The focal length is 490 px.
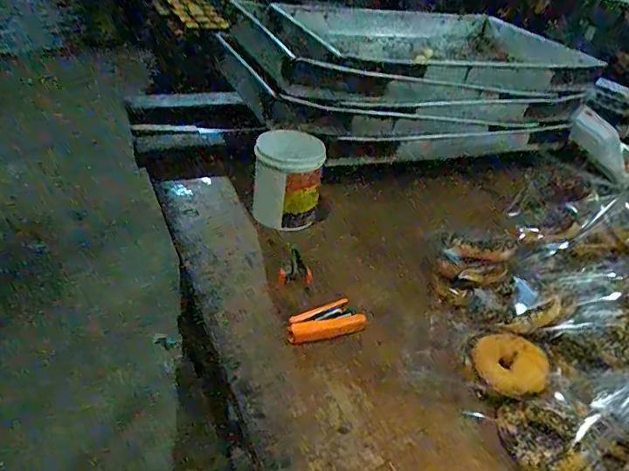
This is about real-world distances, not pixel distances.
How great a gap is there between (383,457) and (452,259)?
11.62 inches

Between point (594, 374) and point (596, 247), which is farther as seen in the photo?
point (596, 247)

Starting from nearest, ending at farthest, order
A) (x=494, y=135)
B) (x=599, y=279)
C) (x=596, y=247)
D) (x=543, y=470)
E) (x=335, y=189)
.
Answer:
(x=543, y=470)
(x=599, y=279)
(x=596, y=247)
(x=335, y=189)
(x=494, y=135)

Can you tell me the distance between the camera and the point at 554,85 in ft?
3.332

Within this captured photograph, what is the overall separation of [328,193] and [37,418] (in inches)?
25.36

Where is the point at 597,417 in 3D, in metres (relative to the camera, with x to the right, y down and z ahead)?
(0.291, 0.188, 0.505)

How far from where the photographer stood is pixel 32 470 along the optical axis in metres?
0.357

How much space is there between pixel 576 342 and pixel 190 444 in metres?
0.455

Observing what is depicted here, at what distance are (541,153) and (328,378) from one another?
0.810 m

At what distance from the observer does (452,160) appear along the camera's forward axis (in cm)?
104.4

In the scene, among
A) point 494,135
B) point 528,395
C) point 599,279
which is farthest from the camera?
point 494,135

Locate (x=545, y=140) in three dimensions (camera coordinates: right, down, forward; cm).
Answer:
(51.6, -21.2, 109.5)

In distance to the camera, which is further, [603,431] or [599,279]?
[599,279]

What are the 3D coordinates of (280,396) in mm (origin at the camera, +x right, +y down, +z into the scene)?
(-37, 176, 537)

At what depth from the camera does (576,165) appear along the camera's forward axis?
1127 millimetres

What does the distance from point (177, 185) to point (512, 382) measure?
563mm

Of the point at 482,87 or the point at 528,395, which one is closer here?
the point at 528,395

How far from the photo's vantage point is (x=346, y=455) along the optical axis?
0.488 meters

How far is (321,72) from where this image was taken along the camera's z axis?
2.547 feet

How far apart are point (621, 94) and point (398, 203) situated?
0.618 meters

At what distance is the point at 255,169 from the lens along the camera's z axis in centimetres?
78.3

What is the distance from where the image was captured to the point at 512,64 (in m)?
0.957

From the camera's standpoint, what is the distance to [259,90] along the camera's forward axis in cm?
70.3
